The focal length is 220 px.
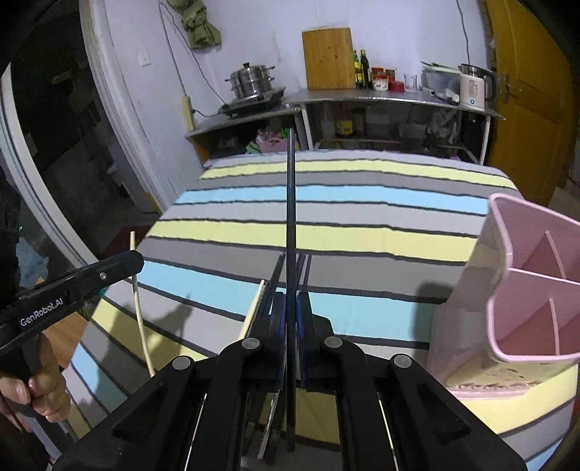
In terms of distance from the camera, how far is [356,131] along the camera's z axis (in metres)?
1.282

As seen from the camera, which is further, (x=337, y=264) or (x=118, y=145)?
(x=118, y=145)

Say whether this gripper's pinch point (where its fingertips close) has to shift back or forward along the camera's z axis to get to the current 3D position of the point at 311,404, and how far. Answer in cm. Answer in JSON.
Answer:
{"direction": "forward", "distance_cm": 2.7}

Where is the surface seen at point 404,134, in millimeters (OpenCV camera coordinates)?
(743, -694, 1160)

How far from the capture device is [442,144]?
41.46 inches

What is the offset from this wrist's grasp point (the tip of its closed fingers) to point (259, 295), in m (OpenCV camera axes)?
(-0.035, 0.024, 0.122)

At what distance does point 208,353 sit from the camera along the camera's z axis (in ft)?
0.689

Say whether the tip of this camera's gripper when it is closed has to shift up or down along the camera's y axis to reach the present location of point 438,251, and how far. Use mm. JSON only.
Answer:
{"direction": "up", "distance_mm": 26}

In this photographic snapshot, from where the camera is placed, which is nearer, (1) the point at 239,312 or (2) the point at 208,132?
(1) the point at 239,312

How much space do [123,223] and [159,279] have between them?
2.391m

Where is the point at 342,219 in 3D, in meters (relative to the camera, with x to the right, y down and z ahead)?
(0.078, -0.033, 0.311)

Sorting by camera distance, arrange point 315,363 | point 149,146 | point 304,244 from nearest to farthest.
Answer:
point 315,363, point 304,244, point 149,146

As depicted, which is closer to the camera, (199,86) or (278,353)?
(278,353)

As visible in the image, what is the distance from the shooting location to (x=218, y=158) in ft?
4.515

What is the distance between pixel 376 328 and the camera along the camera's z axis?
0.636ft

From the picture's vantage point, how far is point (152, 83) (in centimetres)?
83.6

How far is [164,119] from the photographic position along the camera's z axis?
3.283ft

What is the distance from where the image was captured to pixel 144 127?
90.8cm

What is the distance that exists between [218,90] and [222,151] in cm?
55.2

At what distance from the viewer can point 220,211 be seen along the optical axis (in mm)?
393

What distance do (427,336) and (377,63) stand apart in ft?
4.976

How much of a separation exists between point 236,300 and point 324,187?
24.2 cm

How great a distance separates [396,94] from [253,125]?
87.1 centimetres

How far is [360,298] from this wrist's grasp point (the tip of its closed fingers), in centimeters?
12.0

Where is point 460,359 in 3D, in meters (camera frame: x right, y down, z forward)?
(0.113, 0.076, 0.098)

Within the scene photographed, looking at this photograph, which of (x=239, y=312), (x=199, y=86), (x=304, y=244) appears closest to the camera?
(x=239, y=312)

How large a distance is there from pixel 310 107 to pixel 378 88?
44.2 centimetres
